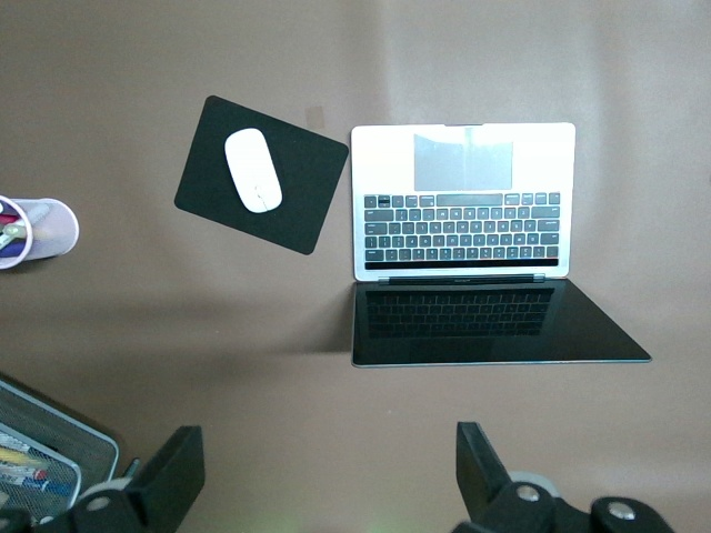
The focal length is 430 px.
<question>From the viewpoint of this shot, is pixel (324, 383) under 30 centimetres away? Yes or no?</question>
<answer>No</answer>
<question>Work out how far pixel (660, 506) is from the camera's viewpoint. Report lengths in centimetres.</question>
<answer>65.7 centimetres</answer>
<question>what is distance of pixel (226, 442) to the camera
Report lengths in centimetres.</question>
<answer>65.3 centimetres</answer>
